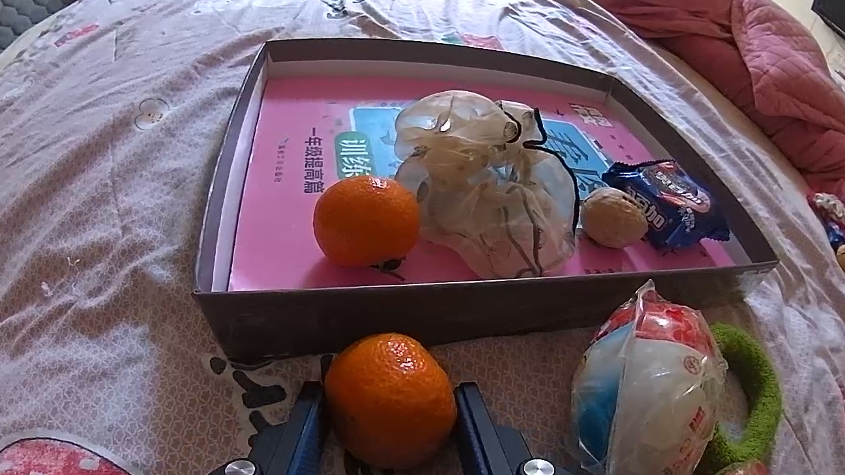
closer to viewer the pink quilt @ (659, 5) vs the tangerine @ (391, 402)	the tangerine
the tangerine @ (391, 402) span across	34 millimetres
